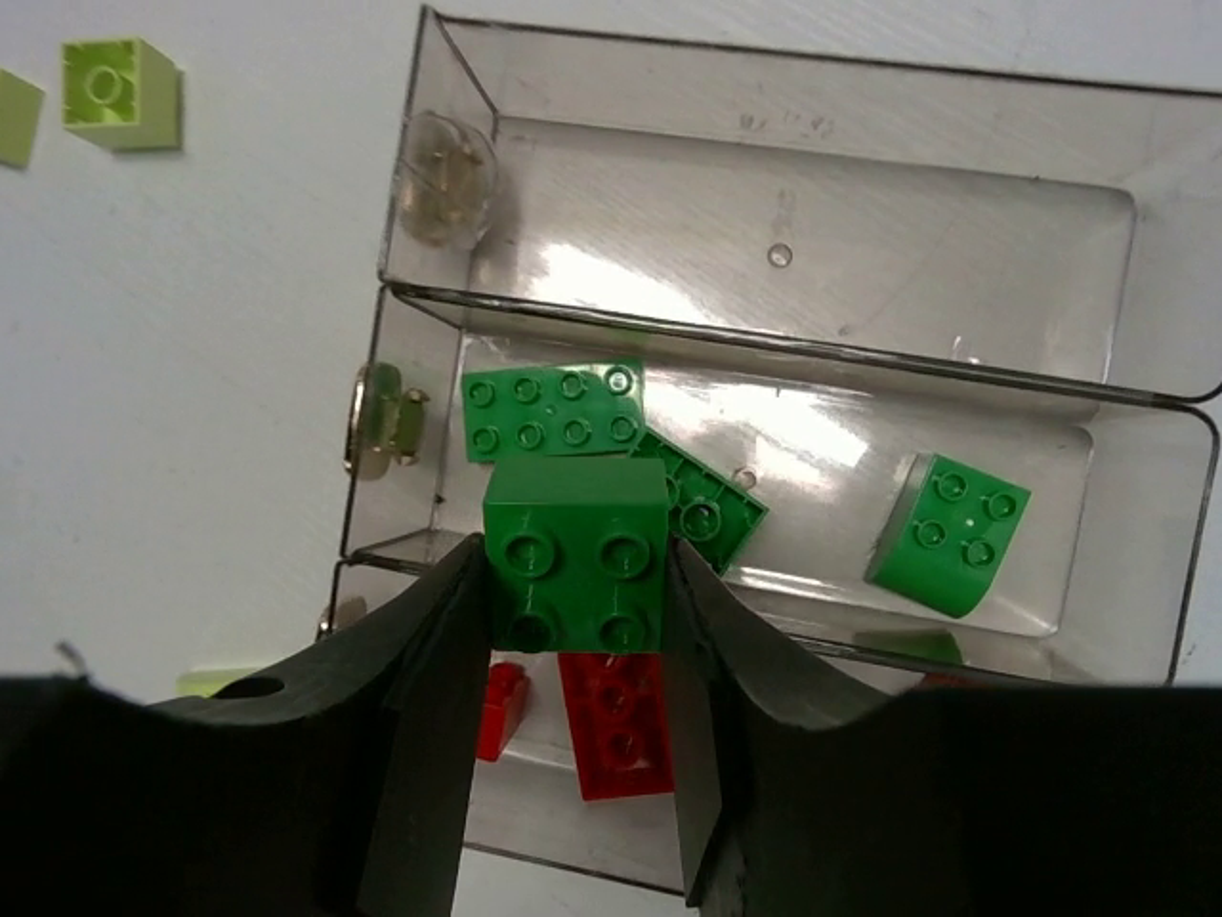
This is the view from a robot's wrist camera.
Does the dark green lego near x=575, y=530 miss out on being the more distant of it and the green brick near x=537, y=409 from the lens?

yes

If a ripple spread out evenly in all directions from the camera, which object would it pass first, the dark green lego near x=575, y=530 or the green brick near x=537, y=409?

the dark green lego

